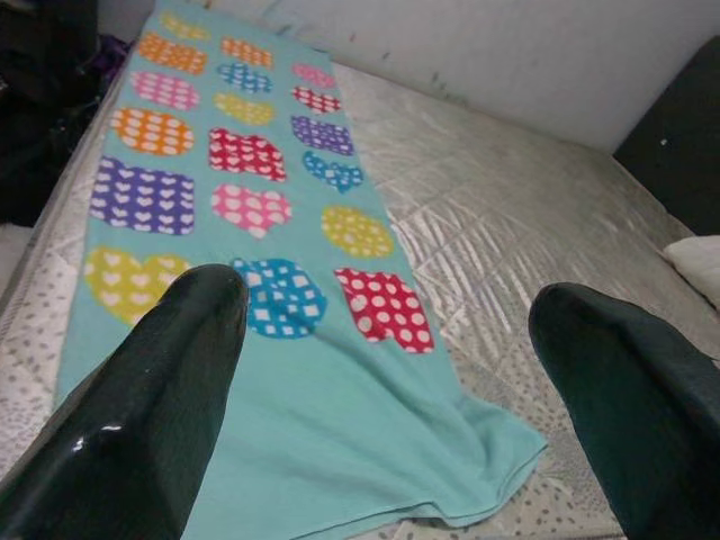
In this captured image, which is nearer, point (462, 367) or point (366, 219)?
point (462, 367)

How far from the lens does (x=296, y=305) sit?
0.587 metres

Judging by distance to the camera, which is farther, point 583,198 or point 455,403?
point 583,198

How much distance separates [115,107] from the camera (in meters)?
0.760

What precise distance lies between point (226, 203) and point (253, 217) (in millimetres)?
48

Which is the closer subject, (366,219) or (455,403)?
(455,403)

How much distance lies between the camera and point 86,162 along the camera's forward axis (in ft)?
2.106

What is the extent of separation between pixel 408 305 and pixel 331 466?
0.957 feet

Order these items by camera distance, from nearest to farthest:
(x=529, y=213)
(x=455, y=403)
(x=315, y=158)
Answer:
(x=455, y=403) < (x=315, y=158) < (x=529, y=213)

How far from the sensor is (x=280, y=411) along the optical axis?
0.476 meters

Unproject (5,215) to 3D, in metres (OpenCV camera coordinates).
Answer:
(-0.801, -0.111, 1.008)

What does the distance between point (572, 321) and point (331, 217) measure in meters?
0.703

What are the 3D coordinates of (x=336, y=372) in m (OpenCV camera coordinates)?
(-0.033, 0.127, 0.538)

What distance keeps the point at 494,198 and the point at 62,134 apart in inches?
38.73

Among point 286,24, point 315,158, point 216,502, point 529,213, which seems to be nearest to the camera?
point 216,502

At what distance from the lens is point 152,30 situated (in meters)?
1.037

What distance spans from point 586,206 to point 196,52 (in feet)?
3.738

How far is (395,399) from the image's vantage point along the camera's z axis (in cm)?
54.0

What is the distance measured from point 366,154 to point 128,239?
58.4cm

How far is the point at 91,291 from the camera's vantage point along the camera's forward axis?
0.494m

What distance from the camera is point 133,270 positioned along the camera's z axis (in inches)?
21.16

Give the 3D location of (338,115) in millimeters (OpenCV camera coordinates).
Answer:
(-65, -369, 1114)

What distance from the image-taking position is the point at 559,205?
1.263 m
